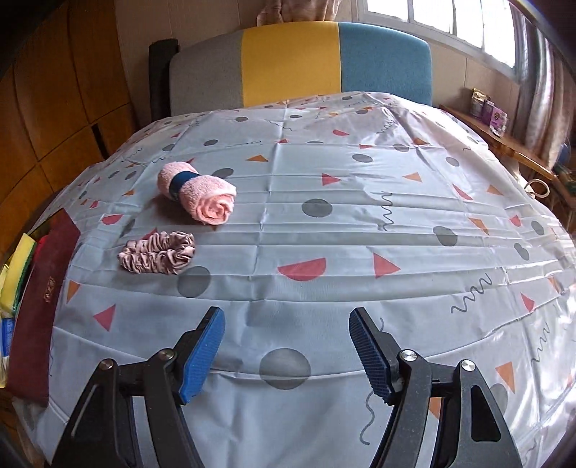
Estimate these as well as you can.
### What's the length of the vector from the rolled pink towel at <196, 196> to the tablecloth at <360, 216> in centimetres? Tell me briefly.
15.6 cm or so.

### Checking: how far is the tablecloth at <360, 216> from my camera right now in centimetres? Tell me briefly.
Estimated at 20.7 cm.

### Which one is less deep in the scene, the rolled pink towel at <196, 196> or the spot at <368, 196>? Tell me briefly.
Looks like the rolled pink towel at <196, 196>.

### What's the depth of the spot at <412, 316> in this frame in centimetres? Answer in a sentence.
The spot at <412, 316> sits about 13.6 cm away.

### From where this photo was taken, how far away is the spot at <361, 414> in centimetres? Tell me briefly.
About 9.7 cm from the camera.

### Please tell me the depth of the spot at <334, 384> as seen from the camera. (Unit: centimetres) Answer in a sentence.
I'd say 11.2 cm.

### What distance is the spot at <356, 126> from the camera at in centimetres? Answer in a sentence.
I'd say 38.4 cm.

